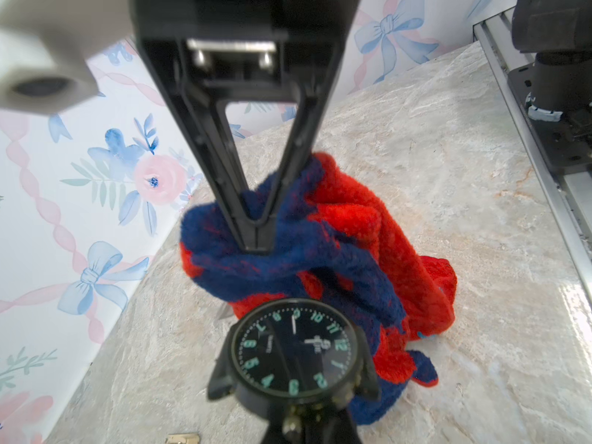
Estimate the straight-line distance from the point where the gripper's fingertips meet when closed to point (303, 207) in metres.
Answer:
0.058

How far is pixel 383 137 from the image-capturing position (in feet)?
1.378

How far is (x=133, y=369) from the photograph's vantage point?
411 mm

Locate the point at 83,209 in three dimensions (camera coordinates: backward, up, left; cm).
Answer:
(-53.4, 2.2, 42.9)

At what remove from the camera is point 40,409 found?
1.467 feet

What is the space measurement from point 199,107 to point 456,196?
0.298 meters

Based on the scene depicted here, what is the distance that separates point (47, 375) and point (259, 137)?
62.0cm

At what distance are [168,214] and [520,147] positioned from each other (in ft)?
2.343

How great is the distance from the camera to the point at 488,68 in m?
0.383

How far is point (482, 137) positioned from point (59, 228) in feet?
2.390

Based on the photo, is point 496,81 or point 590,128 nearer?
point 590,128

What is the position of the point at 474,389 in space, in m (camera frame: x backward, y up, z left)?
(-0.182, -0.122, -0.140)

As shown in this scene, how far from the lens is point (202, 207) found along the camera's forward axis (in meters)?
0.110

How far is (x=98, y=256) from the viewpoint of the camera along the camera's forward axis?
0.542 meters

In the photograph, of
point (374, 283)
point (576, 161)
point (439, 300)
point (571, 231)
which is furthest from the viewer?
point (576, 161)

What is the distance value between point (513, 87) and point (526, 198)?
182mm

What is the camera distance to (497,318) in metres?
0.200

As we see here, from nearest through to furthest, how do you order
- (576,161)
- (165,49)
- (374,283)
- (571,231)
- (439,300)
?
1. (165,49)
2. (374,283)
3. (439,300)
4. (571,231)
5. (576,161)

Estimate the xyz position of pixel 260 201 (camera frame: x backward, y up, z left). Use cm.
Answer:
(-10.7, 0.8, 1.5)

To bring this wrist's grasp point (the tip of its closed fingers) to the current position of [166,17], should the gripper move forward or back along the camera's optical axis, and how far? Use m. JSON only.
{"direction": "back", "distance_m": 0.019}

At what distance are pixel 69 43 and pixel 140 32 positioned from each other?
0.168ft

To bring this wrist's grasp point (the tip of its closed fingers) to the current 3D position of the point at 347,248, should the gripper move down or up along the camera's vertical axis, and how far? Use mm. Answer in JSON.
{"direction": "up", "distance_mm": 42}

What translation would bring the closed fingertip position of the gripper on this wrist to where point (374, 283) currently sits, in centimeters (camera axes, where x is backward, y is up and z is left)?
(-2.2, 2.4, -3.1)

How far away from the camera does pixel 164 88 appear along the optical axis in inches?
3.35

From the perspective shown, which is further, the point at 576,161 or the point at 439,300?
the point at 576,161

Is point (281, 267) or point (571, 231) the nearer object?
point (281, 267)

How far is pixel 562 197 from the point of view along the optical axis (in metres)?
0.228
